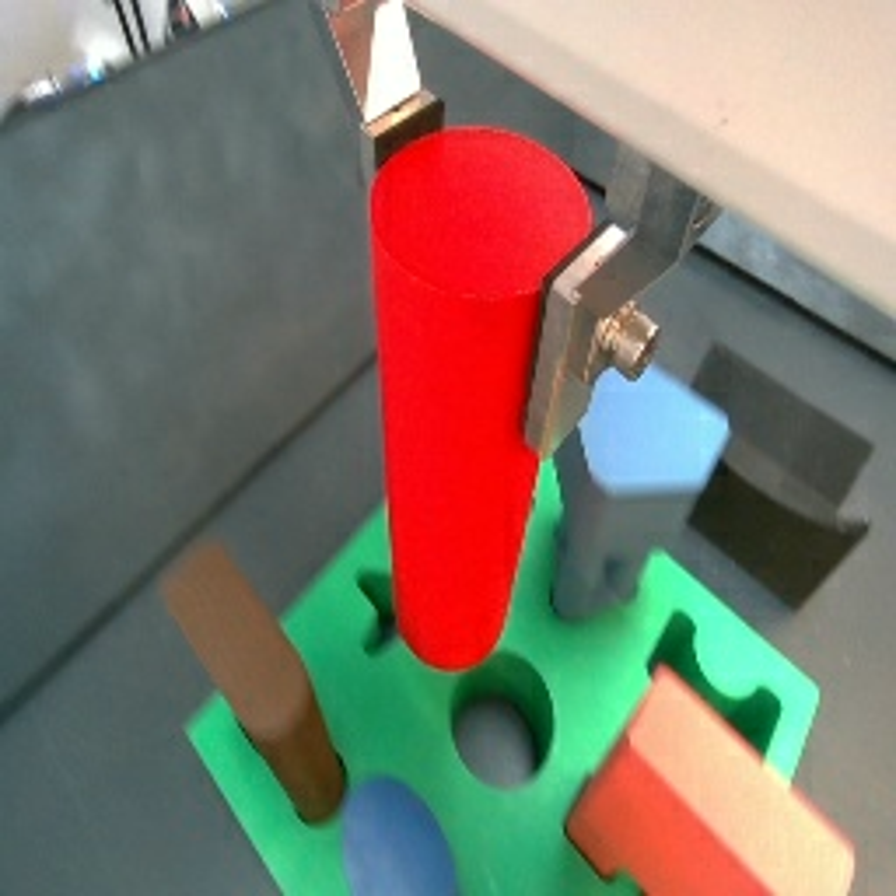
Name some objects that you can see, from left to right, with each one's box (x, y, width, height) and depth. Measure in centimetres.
brown peg: [161, 542, 185, 280]; 18.4 cm
green peg board: [189, 466, 630, 430]; 27.4 cm
blue oval peg: [343, 777, 115, 119]; 19.5 cm
blue gray hexagonal block: [553, 368, 175, 252]; 22.3 cm
orange block: [567, 668, 287, 228]; 16.6 cm

